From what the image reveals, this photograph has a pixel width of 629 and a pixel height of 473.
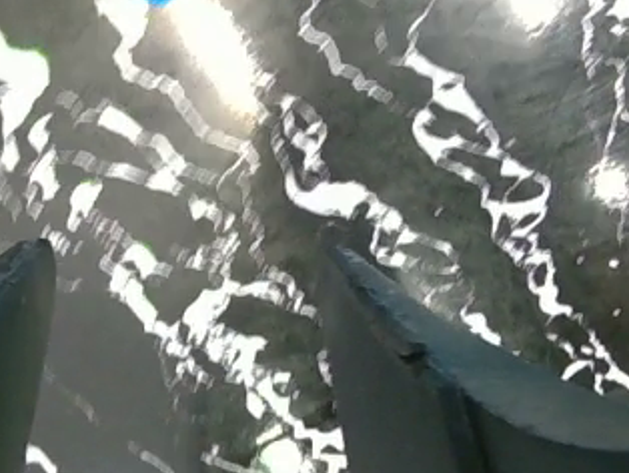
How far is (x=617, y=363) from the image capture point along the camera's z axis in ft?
1.328

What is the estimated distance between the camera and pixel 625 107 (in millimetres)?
317

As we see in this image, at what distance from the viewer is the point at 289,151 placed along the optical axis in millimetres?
311

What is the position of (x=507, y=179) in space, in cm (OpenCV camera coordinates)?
(7.7, -2.4, 33.2)

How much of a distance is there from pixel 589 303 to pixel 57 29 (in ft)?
0.865

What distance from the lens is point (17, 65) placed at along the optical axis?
0.899 ft

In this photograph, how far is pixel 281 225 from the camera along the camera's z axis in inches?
13.10

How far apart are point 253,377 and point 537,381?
30.5 cm

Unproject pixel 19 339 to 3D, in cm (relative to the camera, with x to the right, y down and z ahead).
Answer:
(-4.5, 1.6, 11.7)

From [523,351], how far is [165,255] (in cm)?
17.7

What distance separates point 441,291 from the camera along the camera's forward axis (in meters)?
0.364

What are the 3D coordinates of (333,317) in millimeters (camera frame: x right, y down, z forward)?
(3, 14, 141)

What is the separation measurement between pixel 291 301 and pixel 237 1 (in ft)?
0.471

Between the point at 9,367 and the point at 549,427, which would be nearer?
the point at 549,427

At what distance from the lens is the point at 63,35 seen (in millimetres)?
269

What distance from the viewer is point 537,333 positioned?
15.24 inches

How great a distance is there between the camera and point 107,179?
0.309m

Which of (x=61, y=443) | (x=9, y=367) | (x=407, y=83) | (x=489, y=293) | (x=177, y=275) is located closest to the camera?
(x=9, y=367)

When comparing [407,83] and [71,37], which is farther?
[407,83]

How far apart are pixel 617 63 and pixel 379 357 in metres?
0.238

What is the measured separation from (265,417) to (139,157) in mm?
164

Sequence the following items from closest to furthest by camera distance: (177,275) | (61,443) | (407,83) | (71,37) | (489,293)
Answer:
(71,37) < (407,83) < (177,275) < (489,293) < (61,443)

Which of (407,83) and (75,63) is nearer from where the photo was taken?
(75,63)
